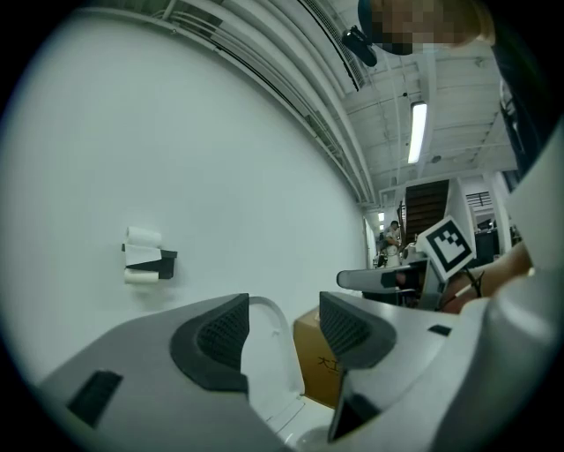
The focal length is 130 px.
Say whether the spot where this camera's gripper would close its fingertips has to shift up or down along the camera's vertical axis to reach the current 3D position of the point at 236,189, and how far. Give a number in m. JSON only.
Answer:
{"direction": "up", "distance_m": 0.241}

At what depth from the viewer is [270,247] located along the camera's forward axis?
0.769 metres

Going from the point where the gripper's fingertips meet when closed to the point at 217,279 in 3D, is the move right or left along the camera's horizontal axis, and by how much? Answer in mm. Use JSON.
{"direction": "left", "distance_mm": 293}

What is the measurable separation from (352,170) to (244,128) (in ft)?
7.153

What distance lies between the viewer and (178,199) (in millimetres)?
429

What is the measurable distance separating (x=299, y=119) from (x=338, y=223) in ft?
4.668

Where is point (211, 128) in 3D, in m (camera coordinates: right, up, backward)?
(-0.384, 0.511, -0.549)

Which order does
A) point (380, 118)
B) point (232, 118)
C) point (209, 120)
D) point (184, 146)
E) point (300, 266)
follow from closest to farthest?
point (184, 146)
point (209, 120)
point (232, 118)
point (300, 266)
point (380, 118)

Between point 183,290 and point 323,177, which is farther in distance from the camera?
point 323,177

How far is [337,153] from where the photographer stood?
185.1cm

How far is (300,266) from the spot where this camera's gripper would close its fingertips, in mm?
899

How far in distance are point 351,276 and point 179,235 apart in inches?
21.60

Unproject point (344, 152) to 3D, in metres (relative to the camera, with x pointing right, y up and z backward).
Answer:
(0.898, 1.107, -1.744)

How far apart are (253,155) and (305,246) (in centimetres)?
76.8

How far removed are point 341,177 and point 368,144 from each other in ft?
2.628

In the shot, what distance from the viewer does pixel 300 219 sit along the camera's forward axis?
41.64 inches

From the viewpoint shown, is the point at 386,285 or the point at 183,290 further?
the point at 183,290

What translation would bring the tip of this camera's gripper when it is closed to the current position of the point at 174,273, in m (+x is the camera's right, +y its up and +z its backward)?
(-0.408, -0.118, -0.273)

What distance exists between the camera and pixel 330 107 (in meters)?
1.352

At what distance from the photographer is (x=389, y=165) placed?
2.231 m

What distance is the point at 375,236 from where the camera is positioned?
4.747 metres

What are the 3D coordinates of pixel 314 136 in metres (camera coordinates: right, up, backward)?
(0.363, 1.091, -1.415)

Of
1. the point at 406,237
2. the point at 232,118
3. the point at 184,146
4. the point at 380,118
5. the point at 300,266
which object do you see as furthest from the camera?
the point at 406,237

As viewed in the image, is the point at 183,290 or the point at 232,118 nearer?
the point at 183,290

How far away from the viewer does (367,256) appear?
384.8 cm

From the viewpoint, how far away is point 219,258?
531 millimetres

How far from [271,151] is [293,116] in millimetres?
862
